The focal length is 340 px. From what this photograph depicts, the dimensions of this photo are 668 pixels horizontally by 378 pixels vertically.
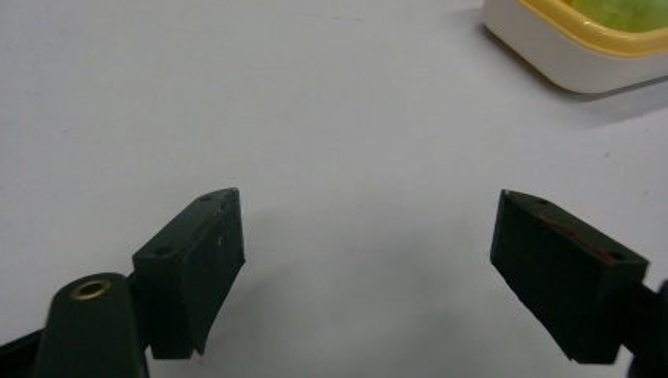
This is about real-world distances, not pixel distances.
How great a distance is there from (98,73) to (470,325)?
240 mm

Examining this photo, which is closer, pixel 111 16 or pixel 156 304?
pixel 156 304

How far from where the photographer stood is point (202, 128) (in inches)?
7.91

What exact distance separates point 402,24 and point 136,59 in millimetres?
220

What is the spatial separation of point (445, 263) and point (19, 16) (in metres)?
0.28

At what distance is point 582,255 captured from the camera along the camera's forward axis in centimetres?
7.1

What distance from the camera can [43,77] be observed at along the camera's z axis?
174mm

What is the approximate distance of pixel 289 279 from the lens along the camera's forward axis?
0.503 feet

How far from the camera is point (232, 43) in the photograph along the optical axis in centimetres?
26.3

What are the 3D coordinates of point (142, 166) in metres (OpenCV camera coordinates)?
(-0.092, -0.011, 0.162)

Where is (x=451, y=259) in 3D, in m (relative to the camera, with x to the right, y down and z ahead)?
(0.056, 0.034, 0.164)

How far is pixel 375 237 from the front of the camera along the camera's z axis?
0.17 metres

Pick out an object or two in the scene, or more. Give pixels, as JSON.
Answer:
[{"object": "dish", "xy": [553, 48]}]

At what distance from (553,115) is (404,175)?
0.436 ft

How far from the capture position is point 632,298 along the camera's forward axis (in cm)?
6.7

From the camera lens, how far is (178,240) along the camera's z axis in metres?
0.07

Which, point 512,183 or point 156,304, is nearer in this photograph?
point 156,304

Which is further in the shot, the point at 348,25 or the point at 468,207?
the point at 348,25
